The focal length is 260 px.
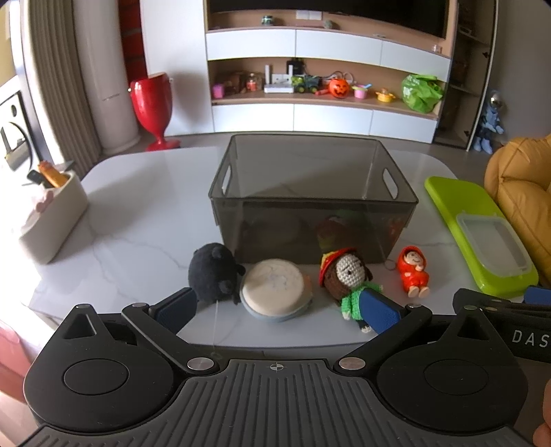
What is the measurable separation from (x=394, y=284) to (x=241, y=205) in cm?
29.2

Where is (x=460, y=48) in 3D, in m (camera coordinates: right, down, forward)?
(1.524, -1.486, 1.334)

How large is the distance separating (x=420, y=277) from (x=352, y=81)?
6.366 feet

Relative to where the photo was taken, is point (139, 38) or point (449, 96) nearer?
point (139, 38)

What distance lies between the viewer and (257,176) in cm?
51.6

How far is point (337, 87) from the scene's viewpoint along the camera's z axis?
1.695m

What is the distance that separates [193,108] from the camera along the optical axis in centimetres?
172.2

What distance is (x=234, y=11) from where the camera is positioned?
51.83 inches

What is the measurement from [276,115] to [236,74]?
482mm

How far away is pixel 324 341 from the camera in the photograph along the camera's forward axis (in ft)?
1.126

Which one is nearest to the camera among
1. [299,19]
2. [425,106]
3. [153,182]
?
[153,182]

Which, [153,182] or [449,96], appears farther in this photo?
[449,96]

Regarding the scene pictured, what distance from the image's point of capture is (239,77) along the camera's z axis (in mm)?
1752

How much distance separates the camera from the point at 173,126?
1822mm

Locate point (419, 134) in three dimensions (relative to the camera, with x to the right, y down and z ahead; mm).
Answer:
(1157, -755, 1781)

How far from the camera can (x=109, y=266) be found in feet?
1.429

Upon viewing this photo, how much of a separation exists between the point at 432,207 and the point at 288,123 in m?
1.474

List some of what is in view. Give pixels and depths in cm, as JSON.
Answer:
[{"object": "bench", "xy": [137, 237], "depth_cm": 49.8}, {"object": "knitted doll", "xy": [348, 279], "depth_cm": 34.9}, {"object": "black plush toy", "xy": [214, 273], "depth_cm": 35.1}, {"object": "smoky bin", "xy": [310, 203], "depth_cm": 34.7}, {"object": "round tin", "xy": [273, 291], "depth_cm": 36.3}]
